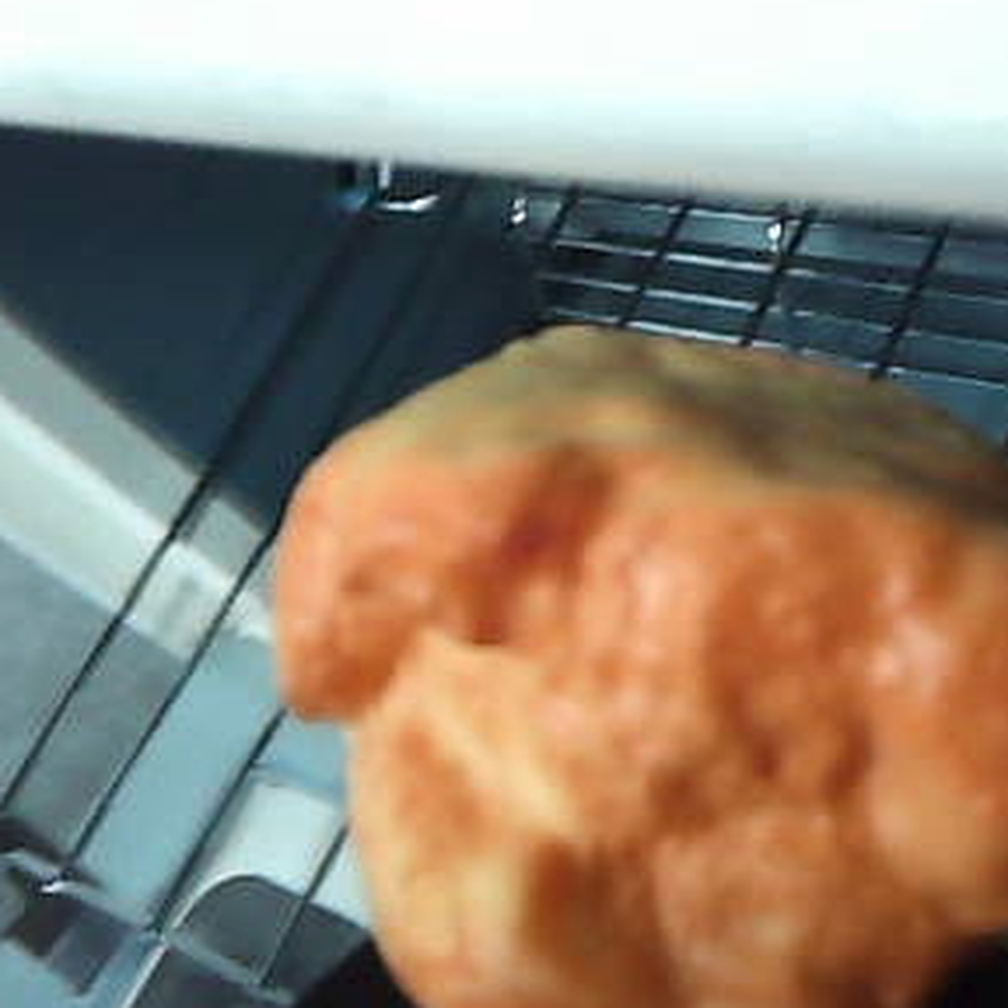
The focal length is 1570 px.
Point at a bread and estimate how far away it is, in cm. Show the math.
Pixel: (722, 673)
Opposite edges: (301, 490), (982, 937)
Apparent size = √((982 - 301)² + (937 - 490)²) = 815 px
Physical size ≈ 4.3 cm
Distance from the camera = focal length · physical size / apparent size = 1570 · 4.3 / 815 = 8.3 cm
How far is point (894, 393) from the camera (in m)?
0.103
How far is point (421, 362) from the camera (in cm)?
30.1
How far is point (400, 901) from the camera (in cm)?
8.1
